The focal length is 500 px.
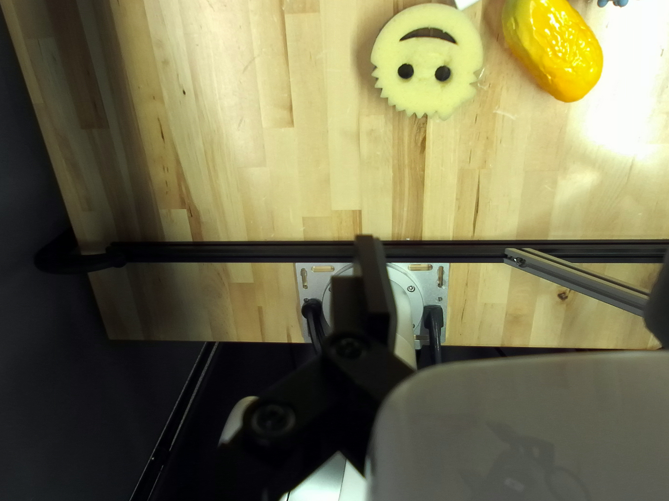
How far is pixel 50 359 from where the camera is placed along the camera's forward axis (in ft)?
2.021

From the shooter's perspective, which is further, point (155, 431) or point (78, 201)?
point (155, 431)

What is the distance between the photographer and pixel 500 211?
1.852ft

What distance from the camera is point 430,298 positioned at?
62.0 centimetres

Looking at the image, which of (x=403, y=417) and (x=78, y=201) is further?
(x=78, y=201)

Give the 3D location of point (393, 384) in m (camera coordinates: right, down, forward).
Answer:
(0.011, 0.025, 0.093)

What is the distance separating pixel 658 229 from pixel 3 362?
747 mm

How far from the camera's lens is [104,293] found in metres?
0.665

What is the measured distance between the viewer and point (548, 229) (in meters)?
0.570

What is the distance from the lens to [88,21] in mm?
504

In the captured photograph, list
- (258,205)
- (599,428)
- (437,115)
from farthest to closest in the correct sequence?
1. (258,205)
2. (437,115)
3. (599,428)

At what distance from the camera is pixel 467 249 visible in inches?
22.62

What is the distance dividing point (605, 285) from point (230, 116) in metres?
0.418

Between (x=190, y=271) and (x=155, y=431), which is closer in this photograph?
(x=190, y=271)

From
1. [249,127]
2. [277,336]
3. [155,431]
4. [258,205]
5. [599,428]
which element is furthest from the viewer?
[155,431]

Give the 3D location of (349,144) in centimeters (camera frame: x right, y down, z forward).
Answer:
(1.6, -11.6, 54.2)

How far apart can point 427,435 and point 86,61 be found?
580mm

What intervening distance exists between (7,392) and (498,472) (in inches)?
25.23

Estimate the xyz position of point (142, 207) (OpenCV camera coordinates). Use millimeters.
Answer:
(-235, -53, 599)

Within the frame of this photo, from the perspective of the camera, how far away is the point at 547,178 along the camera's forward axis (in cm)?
54.2

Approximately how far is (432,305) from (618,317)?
0.736 feet

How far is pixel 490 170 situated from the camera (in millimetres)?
543

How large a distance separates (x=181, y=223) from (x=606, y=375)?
0.578 metres
